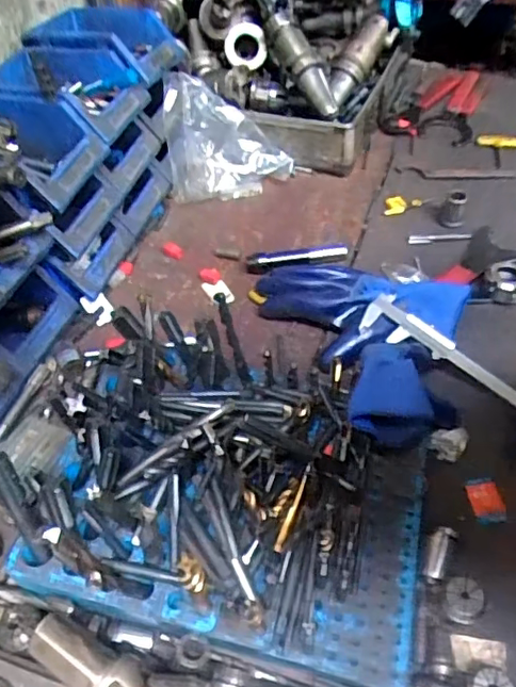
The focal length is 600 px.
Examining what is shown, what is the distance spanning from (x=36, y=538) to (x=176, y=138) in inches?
19.37

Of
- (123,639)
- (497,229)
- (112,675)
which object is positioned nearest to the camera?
(112,675)

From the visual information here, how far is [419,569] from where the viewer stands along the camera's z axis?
0.470 m

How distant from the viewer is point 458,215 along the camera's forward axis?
2.424ft

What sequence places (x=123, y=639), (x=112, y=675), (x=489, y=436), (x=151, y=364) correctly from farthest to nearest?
1. (x=489, y=436)
2. (x=151, y=364)
3. (x=123, y=639)
4. (x=112, y=675)

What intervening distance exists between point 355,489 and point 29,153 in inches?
18.72

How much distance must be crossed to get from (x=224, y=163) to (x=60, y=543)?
51.2cm

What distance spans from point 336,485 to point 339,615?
96 millimetres

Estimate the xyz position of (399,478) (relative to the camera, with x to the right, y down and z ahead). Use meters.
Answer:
(0.120, 0.115, 0.512)

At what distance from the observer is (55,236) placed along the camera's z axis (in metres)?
0.582

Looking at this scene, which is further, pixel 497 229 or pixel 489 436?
pixel 497 229

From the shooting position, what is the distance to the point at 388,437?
0.508 metres

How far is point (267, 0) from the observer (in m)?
0.847

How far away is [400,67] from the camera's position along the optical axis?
92.3 centimetres

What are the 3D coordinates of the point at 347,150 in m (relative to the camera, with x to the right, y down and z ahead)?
(0.115, -0.249, 0.768)

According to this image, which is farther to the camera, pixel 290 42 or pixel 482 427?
pixel 290 42

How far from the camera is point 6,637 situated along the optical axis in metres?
0.438

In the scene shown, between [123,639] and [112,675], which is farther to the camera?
[123,639]

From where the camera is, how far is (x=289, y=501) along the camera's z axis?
1.554 feet

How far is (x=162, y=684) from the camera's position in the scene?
1.315 feet

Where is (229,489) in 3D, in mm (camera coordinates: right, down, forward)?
(-22, 112, 466)

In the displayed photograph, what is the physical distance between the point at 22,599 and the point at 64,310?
28.9 cm

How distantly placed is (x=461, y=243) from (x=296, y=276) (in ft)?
0.717
